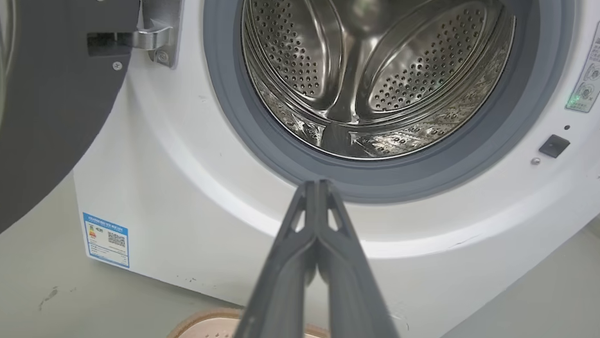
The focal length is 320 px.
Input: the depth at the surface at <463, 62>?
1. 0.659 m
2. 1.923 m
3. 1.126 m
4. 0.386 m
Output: 1
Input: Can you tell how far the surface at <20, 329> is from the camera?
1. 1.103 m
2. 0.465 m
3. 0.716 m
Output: 2
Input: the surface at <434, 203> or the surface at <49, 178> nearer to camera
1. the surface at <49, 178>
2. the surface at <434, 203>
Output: 1
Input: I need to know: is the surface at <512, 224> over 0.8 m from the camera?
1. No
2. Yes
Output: 1
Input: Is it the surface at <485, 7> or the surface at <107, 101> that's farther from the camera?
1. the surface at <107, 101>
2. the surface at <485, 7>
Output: 2
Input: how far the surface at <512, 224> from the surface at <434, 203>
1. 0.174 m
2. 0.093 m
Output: 2
